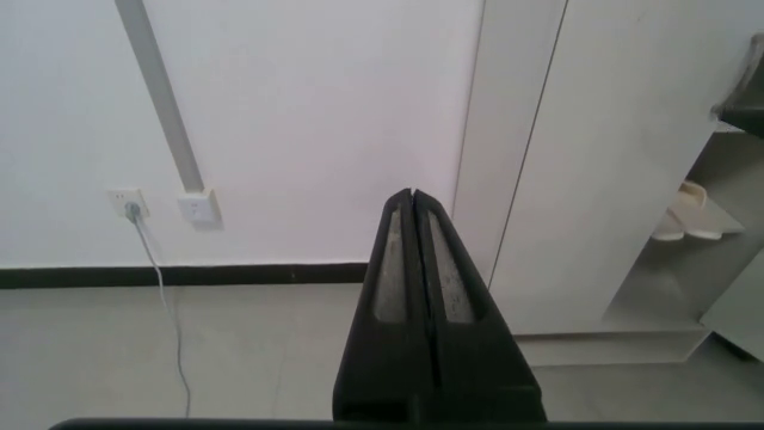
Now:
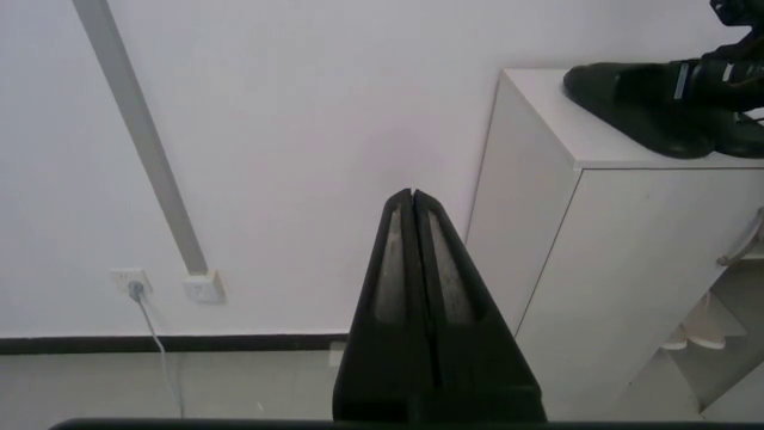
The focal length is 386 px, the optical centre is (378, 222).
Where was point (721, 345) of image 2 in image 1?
[718, 236]
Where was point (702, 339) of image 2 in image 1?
[698, 230]
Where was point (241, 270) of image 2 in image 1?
[238, 188]
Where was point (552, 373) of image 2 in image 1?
[548, 257]
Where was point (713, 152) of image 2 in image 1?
out of view
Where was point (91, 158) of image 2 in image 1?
[89, 56]
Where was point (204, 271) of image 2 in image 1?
[201, 189]
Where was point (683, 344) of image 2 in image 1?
[678, 236]
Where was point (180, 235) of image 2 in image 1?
[177, 144]
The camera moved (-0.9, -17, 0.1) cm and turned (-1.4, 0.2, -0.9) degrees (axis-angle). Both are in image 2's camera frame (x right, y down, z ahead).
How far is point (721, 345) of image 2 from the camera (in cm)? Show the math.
Match in image 1: (718, 236)
Lens distortion: too large to triangulate
Depth by eye ≈ 57.0 cm
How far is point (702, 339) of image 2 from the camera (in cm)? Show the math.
Match in image 1: (698, 230)
Lens distortion: too large to triangulate
Depth by eye ≈ 57.5 cm
